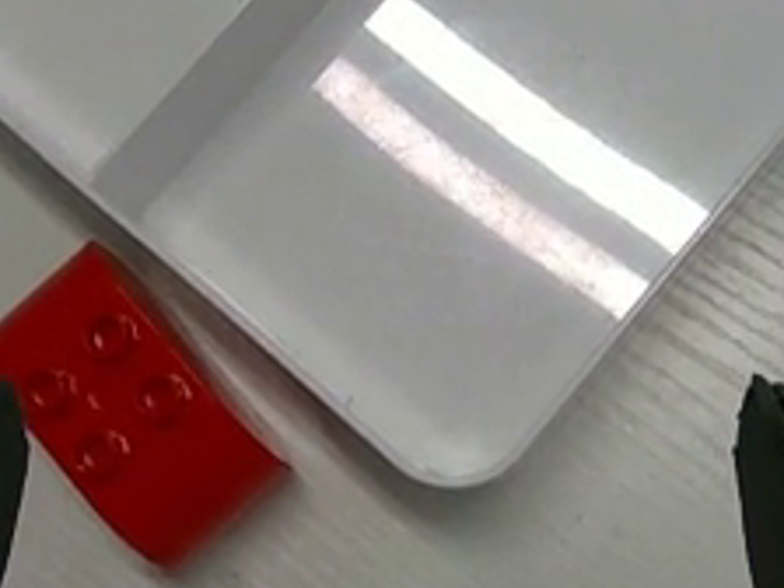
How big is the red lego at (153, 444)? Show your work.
Actual size: about 5.8 cm
Opposite edges: (33, 299), (218, 523)
Apparent size = sqrt((218 - 33)^2 + (523 - 299)^2) = 291 px
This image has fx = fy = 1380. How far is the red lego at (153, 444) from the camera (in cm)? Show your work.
Distance from the camera = focal length * actual size / apparent size = 1380 * 5.8 / 291 = 27.5 cm
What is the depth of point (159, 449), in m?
0.264
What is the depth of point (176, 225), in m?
0.307
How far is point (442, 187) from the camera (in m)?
0.302
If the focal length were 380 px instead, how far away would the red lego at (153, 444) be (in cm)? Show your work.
Distance from the camera = focal length * actual size / apparent size = 380 * 5.8 / 291 = 7.6 cm
